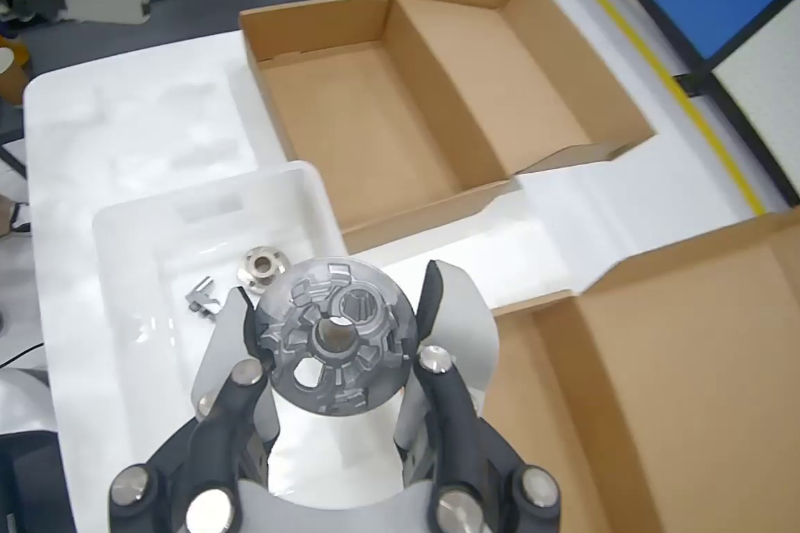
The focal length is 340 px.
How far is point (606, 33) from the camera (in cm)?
139.8
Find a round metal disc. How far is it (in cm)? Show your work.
Position in the image: (339, 342)
Edge pixels: (328, 258), (347, 415)
Size in pixels = sqrt((347 - 328)**2 + (415 - 258)**2) = 158 px
Actual size ~ 5.3 cm
Depth = focal length * actual size / size in pixels = 340 * 5.3 / 158 = 11.4 cm
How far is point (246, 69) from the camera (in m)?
0.439
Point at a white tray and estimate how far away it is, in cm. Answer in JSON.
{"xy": [125, 294], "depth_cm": 33.0}
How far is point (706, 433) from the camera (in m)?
0.286
